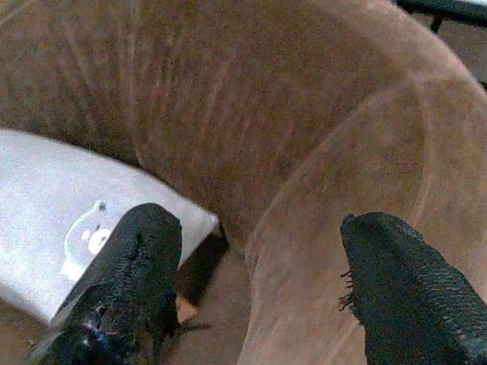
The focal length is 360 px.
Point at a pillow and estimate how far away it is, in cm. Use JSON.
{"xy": [35, 203], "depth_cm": 41.8}
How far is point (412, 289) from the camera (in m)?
0.068
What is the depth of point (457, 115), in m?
0.330
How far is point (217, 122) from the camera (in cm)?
53.3
